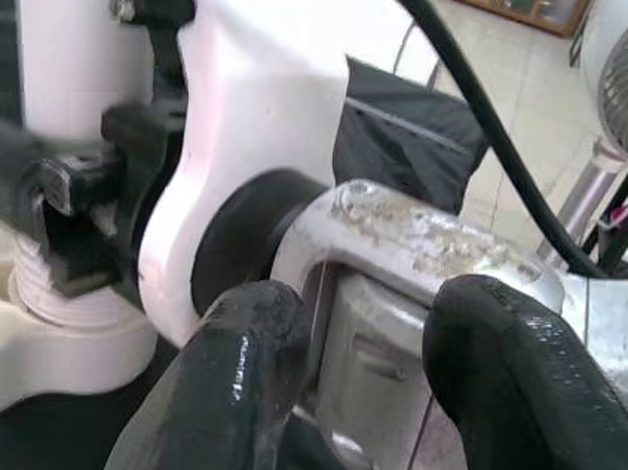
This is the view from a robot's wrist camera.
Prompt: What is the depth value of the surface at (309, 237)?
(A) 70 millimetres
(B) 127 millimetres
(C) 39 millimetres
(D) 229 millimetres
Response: B

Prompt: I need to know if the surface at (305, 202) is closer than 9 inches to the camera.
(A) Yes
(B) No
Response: A

